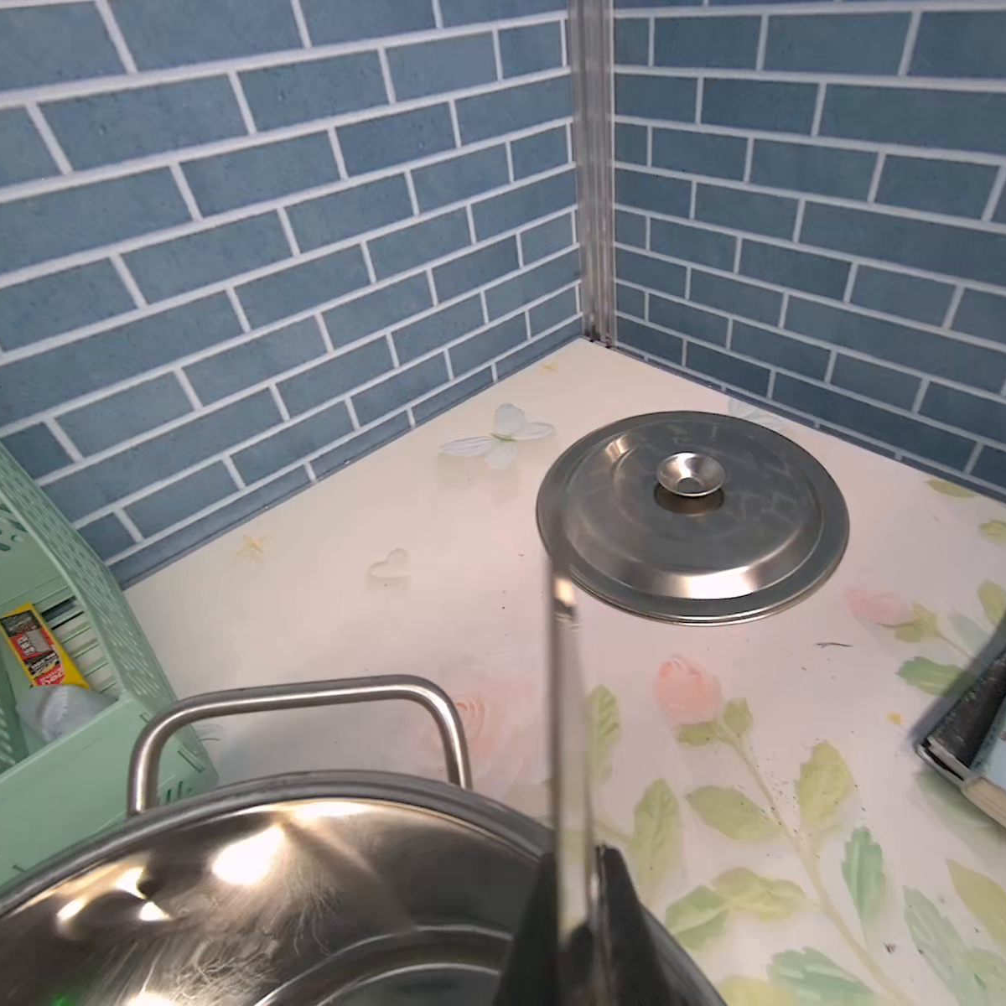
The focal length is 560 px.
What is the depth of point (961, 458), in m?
0.54
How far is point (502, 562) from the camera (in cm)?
45.6
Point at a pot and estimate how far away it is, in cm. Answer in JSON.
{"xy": [215, 924], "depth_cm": 18.5}
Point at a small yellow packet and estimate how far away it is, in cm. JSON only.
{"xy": [48, 665], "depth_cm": 39.5}
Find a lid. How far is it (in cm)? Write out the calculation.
Position in the image: (691, 511)
Edge pixels: (537, 517), (847, 517)
Size in pixels = 847 - 537 = 310 px
Actual size ≈ 25.5 cm
Distance = focal length * actual size / size in pixels = 560 * 25.5 / 310 = 46.1 cm
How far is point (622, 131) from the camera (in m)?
0.60
